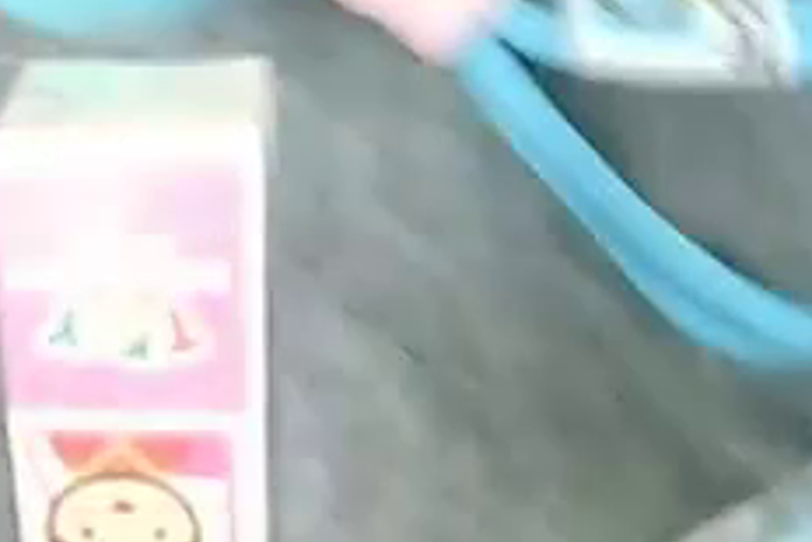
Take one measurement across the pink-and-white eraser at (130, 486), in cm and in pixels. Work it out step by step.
Real span ≈ 1.8 cm
Opposite edges: (14, 487), (266, 485)
Span in the image = √((266 - 14)² + (487 - 485)²) = 252 px
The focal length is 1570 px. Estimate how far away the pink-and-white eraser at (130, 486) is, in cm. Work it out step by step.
Depth = focal length · real span / span in the image = 1570 · 1.8 / 252 = 11.2 cm
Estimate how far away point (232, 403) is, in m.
0.110
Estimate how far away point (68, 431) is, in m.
0.112
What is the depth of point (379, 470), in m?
0.220
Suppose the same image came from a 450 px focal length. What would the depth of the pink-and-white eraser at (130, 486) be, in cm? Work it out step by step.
Depth = focal length · real span / span in the image = 450 · 1.8 / 252 = 3.2 cm
